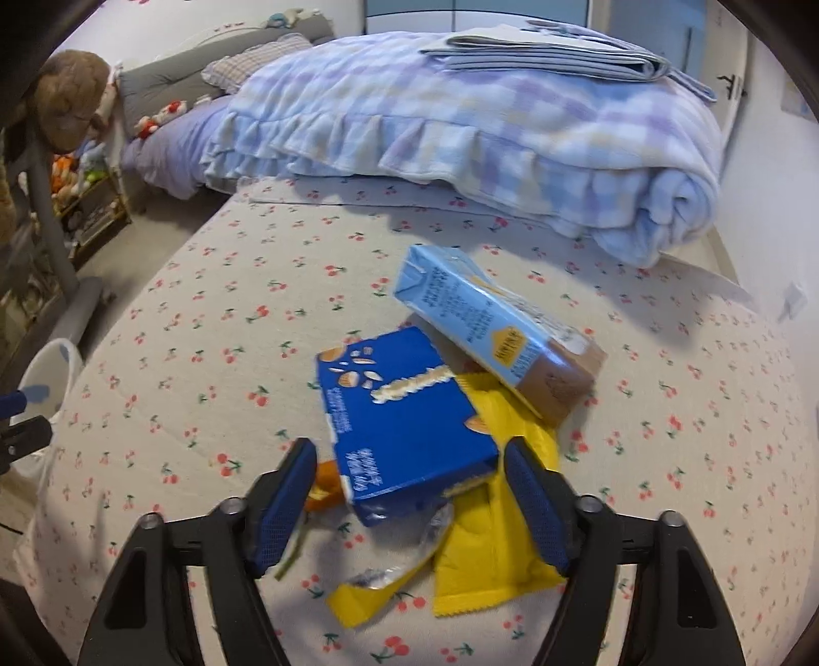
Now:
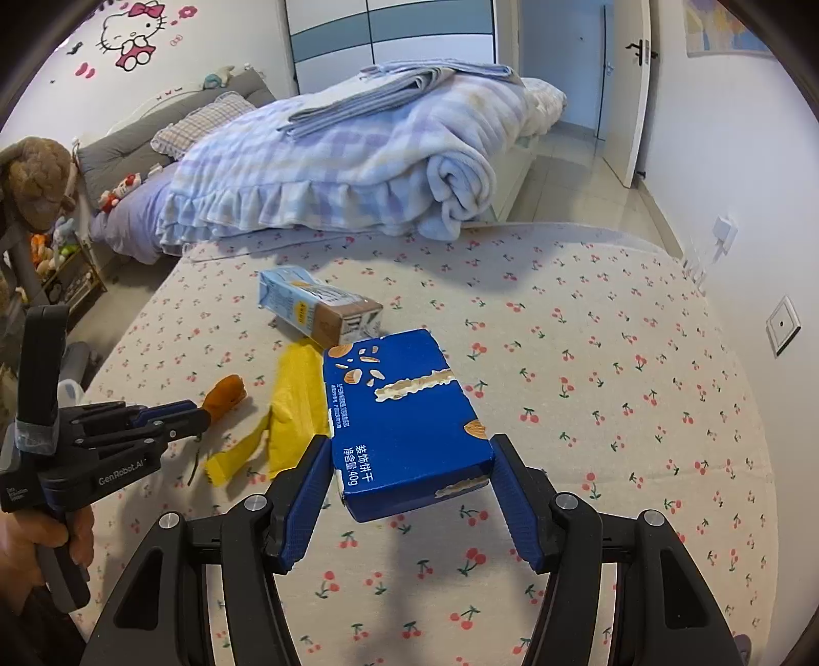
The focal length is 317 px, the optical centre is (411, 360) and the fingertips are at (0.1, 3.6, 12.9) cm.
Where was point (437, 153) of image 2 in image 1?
[683, 169]
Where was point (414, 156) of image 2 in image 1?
[655, 159]
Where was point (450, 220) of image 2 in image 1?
[656, 249]
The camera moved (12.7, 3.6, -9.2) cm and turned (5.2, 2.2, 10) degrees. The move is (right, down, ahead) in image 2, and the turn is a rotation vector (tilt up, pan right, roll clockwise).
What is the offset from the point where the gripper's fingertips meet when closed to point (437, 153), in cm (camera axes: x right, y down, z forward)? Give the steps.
Match in image 1: (683, 169)
Lens distortion: too large to triangulate
Estimated depth ≈ 22.7 cm
Right of the camera ≈ 2.2 cm
Down from the camera ≈ -17.7 cm
Offset = (right, down, depth) − fingertips = (2.2, -17.7, 22.7) − (0.1, 3.6, 12.9) = (2.1, -21.3, 9.8) cm
Would closing now pinch that exact spot? no
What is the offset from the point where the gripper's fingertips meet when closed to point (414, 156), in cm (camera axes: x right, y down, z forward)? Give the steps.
Match in image 1: (655, 159)
Lens distortion: too large to triangulate
Estimated depth ≈ 23.7 cm
Right of the camera ≈ 0.2 cm
Down from the camera ≈ -18.0 cm
Offset = (right, down, depth) − fingertips = (0.2, -18.0, 23.7) − (0.1, 3.6, 12.9) = (0.1, -21.6, 10.8) cm
Would closing now pinch that exact spot? no
